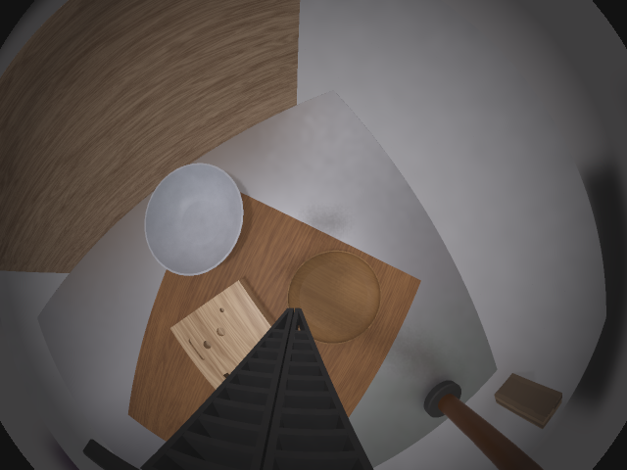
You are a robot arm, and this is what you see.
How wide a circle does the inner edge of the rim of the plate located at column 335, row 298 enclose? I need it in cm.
14.9

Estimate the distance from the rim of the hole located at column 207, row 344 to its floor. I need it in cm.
1.2

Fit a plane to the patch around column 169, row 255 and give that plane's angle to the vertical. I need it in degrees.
37

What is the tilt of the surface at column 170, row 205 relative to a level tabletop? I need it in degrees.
44

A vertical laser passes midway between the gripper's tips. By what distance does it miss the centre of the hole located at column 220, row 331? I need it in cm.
14.4

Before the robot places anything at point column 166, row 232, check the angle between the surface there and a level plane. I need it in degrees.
45

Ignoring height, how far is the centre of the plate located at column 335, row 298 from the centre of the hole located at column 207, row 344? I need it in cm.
22.0

